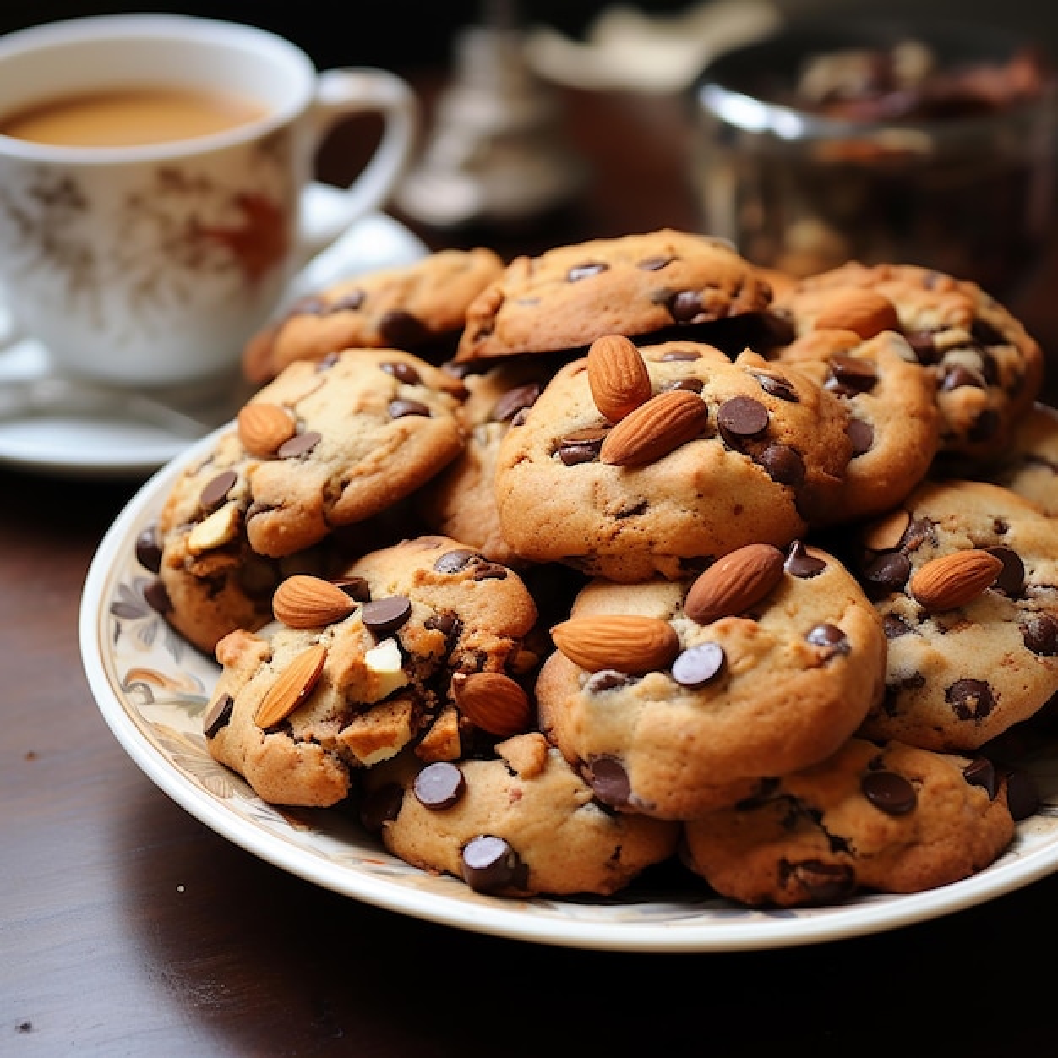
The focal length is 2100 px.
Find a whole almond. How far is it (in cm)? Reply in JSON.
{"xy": [617, 643], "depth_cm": 34.8}
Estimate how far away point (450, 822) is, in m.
0.356
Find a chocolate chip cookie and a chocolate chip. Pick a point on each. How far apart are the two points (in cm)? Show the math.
Chocolate chip cookie: at (712, 678), depth ≈ 34.2 cm
Chocolate chip: at (492, 866), depth ≈ 34.7 cm
Gap across the image ≈ 4.8 cm
Depth gap = 34.7 - 34.2 = 0.5 cm
Total distance = √(gap across the image² + depth gap²) = √(4.8² + 0.5²) = 4.8 cm
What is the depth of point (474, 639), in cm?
36.9
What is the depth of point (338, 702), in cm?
36.5
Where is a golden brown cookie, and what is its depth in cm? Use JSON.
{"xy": [856, 827], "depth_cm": 34.4}
